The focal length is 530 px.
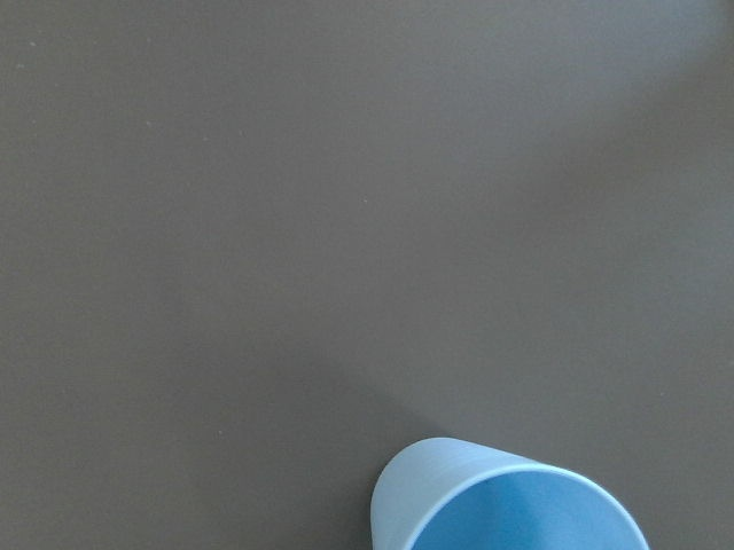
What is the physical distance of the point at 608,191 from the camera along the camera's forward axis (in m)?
0.248

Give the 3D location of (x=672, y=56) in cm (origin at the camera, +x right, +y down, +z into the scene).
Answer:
(14.9, -10.9, 26.0)

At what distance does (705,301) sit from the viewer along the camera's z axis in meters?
0.252

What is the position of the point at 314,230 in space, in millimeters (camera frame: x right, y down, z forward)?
(-22, -20, 224)

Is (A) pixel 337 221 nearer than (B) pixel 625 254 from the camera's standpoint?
Yes

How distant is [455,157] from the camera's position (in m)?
0.237

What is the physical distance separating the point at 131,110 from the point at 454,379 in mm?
174

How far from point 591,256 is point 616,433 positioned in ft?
0.264

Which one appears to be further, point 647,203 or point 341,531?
point 647,203

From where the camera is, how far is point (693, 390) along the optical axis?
0.809ft

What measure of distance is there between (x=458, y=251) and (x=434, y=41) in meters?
0.095

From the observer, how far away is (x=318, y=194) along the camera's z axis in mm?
225

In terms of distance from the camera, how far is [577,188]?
0.805 ft

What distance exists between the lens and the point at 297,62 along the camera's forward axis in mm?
229

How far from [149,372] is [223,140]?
0.322 ft

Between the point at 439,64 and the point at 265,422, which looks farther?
the point at 439,64

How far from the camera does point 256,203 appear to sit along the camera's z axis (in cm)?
22.1

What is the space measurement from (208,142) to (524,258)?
14.5cm

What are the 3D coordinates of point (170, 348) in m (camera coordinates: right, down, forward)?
(-0.078, 0.028, 0.211)

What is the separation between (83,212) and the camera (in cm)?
20.9

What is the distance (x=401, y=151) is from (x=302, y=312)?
82 millimetres
